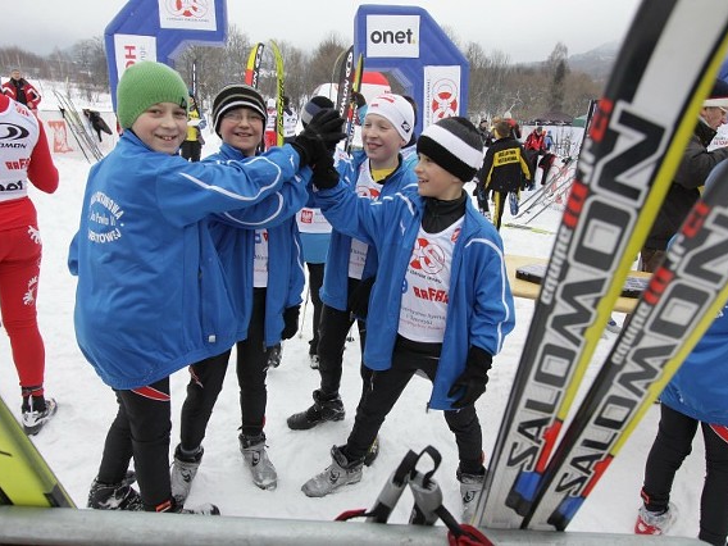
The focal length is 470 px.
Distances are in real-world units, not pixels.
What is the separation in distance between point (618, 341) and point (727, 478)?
1.76m

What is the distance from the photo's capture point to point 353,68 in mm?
2903

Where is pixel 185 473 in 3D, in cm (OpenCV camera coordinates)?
(-89, 100, 233)

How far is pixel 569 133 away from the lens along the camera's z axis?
2044 cm

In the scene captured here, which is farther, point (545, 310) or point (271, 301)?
point (271, 301)

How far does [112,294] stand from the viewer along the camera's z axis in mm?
1574

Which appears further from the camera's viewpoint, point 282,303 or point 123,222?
point 282,303

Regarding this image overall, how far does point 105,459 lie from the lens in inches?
81.9

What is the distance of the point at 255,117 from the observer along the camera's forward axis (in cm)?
204

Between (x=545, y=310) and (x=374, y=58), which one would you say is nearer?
(x=545, y=310)

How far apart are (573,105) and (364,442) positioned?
5534 centimetres

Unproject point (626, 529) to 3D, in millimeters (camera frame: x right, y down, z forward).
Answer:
(1285, 1260, 2286)

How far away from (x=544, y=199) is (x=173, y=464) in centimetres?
1134

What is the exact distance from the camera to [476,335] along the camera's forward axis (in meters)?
1.94

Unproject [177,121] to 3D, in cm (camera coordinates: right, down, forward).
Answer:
(-66, -54, 167)

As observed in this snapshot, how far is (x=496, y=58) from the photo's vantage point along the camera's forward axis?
175ft

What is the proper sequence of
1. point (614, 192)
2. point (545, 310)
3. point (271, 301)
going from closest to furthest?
point (614, 192) → point (545, 310) → point (271, 301)

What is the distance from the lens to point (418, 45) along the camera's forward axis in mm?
6084

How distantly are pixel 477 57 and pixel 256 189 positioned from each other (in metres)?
54.4

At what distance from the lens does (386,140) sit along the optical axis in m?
2.45

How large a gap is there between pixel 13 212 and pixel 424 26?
5.27 metres

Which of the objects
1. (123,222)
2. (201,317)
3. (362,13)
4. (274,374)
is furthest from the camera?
(362,13)

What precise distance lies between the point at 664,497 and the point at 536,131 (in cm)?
1547
